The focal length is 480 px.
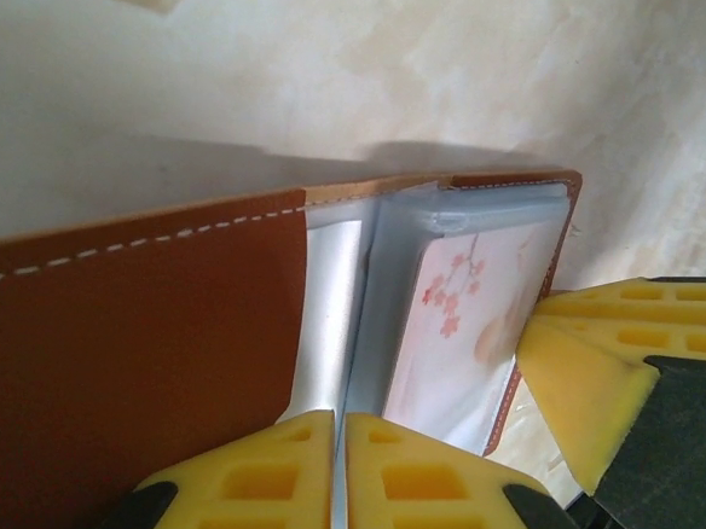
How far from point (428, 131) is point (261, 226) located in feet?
0.148

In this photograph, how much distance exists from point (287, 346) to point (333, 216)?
2.3cm

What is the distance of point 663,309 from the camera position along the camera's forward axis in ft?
0.406

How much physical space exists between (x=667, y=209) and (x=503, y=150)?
14.2 centimetres

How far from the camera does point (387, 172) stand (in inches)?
3.69

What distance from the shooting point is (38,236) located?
0.052 m

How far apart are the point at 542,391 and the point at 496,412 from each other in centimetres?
2.7

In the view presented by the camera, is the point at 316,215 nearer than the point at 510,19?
Yes

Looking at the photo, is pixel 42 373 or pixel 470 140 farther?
pixel 470 140

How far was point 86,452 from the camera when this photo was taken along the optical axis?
6.0 centimetres

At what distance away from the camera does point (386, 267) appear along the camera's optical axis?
0.288 feet

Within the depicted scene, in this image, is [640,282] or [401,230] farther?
[640,282]

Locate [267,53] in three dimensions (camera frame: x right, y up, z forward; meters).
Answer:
(-0.012, 0.031, 0.069)

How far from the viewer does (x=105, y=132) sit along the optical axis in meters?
0.059

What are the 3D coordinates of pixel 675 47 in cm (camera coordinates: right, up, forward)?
(10.3, 7.0, 15.4)

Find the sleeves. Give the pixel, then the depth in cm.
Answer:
(333, 294), 8.6 cm

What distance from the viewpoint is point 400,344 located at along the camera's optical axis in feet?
0.292

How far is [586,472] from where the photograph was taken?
11.4cm
